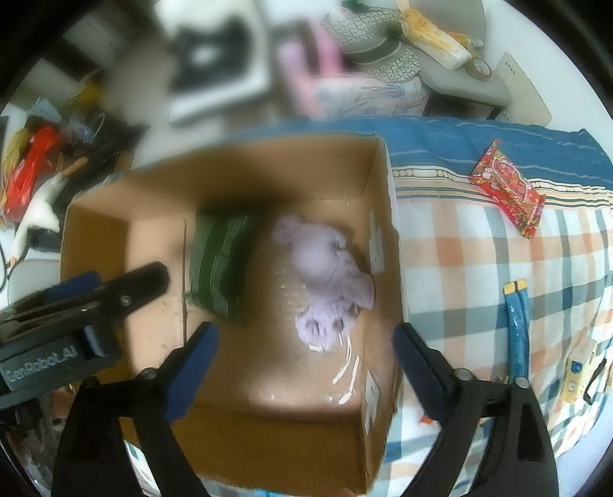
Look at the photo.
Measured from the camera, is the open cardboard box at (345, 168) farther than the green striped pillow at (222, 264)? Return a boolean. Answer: false
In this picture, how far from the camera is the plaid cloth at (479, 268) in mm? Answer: 198mm
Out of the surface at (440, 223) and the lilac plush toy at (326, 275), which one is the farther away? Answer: the surface at (440, 223)
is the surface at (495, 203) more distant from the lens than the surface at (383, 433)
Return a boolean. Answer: true
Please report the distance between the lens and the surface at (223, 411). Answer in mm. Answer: 218mm
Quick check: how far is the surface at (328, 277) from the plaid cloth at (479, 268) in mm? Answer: 166mm
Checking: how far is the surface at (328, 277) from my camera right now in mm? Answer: 182mm
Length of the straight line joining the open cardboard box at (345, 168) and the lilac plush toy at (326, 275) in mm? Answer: 84mm
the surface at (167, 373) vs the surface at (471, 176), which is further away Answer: the surface at (471, 176)
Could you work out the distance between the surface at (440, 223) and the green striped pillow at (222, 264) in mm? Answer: 214mm
